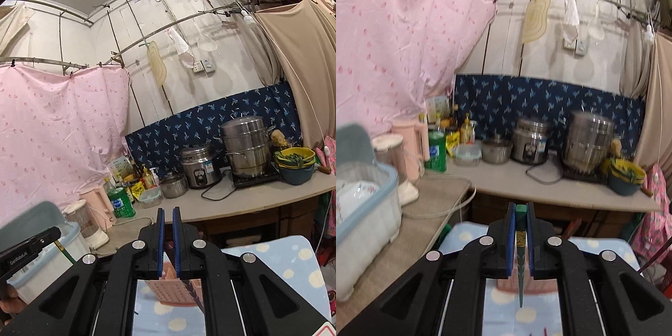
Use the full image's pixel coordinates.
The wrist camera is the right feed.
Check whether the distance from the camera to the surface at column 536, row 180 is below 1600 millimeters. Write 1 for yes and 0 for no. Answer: 1
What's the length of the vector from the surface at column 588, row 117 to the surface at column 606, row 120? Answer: 109 millimeters
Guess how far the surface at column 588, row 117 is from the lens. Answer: 796 millimeters
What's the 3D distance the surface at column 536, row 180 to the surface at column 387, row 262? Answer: 759 millimeters
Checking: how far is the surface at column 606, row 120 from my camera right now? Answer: 781 millimeters
